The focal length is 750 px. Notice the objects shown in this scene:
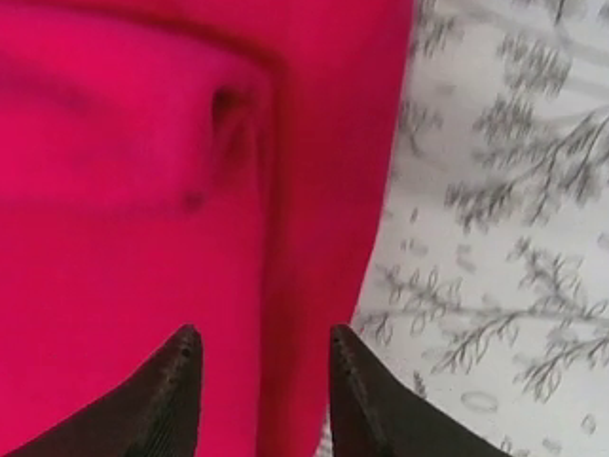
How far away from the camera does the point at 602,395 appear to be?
210 millimetres

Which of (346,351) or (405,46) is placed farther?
(405,46)

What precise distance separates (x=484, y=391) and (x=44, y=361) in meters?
0.139

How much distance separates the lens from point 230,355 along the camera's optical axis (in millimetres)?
210

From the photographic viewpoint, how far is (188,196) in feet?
0.576

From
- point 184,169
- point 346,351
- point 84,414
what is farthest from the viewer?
point 184,169

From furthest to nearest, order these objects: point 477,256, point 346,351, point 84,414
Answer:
point 477,256
point 346,351
point 84,414

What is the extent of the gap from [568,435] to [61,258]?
15.8 centimetres

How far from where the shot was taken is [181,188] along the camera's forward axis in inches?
6.77

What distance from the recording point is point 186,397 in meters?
0.114

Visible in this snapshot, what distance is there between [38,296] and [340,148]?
0.108 m

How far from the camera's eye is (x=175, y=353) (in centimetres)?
12.3

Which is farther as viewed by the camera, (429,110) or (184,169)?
(429,110)

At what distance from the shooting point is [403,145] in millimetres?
207

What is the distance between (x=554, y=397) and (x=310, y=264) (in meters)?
0.080

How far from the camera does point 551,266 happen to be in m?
0.204

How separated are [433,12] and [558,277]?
3.08 inches

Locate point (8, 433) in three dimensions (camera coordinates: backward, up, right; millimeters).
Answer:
(-256, -72, -105)

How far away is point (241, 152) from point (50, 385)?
115mm

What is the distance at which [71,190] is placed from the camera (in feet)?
0.587

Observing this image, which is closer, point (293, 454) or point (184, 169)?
point (184, 169)

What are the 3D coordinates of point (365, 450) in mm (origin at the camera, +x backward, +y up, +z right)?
(-87, -26, 7)

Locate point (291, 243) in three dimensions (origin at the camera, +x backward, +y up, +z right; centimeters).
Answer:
(-20.3, -0.4, -0.4)
